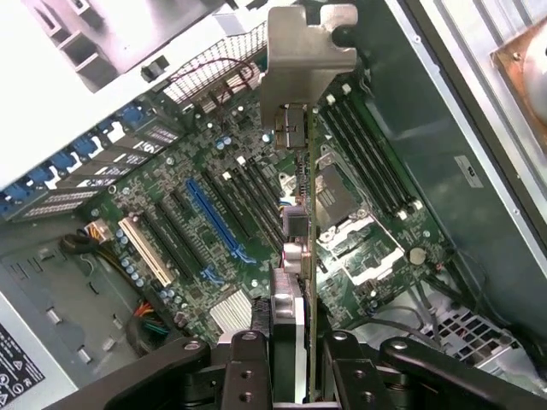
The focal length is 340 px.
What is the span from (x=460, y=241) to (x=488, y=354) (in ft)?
0.369

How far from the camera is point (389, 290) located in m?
0.389

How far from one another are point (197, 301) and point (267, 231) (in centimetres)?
11.2

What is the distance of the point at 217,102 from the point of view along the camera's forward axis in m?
0.347

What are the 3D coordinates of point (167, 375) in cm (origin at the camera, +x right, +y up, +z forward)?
(-2.8, -4.4, 8.8)

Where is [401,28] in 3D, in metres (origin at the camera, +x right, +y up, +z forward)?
(0.084, 0.118, 0.219)

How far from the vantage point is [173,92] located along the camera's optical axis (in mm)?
289

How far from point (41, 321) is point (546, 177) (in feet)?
1.781

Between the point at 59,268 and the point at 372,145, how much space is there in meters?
0.331

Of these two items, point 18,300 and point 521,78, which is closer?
point 18,300

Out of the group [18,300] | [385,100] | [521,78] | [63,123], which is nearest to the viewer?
[63,123]

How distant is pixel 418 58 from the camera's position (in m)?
0.222

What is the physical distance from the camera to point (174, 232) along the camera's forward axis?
36.7 centimetres

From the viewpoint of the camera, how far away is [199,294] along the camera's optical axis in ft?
1.243

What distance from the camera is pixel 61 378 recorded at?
23.4 centimetres

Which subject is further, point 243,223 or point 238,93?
point 243,223

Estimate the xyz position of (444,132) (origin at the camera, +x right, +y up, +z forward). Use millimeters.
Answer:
(130, 58, 254)

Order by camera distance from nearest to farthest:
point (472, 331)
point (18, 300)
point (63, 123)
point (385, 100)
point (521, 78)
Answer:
point (63, 123) < point (18, 300) < point (385, 100) < point (472, 331) < point (521, 78)

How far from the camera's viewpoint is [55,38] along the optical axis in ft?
1.127

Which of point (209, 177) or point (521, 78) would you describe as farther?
point (521, 78)

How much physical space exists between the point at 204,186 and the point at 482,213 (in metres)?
0.266

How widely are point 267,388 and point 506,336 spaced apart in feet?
1.151

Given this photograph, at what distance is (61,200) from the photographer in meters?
0.303
